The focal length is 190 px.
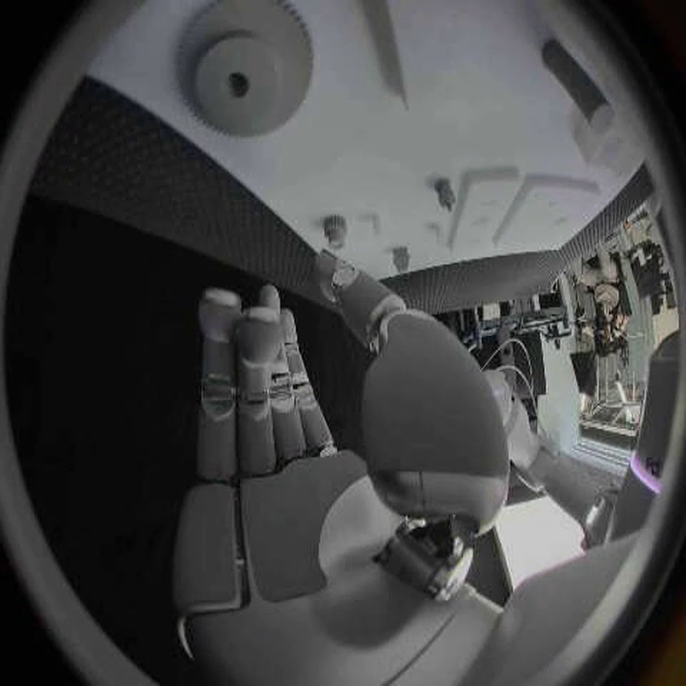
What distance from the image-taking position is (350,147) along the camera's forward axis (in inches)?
3.88

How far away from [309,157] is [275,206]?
0.156 feet

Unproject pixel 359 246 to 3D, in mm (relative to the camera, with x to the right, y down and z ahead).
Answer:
(25, -88, 210)

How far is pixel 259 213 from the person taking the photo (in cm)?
14.4

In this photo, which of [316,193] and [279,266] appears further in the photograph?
[279,266]

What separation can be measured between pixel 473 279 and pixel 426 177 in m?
0.293

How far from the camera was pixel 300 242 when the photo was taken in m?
0.196

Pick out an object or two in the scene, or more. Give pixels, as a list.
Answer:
- toothed gear (252,65)

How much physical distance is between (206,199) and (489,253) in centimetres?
34.1

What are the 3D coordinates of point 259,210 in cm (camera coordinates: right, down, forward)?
(-6.6, -8.9, 14.1)

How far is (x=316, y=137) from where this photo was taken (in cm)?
9.0

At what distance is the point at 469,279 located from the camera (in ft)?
1.073

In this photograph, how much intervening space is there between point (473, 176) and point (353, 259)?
0.158m

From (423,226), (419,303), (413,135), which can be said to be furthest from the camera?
(419,303)

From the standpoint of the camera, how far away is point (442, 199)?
12.2 centimetres

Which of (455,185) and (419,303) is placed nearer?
(455,185)

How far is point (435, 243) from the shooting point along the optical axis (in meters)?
0.208

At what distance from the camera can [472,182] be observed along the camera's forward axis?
10.7 centimetres
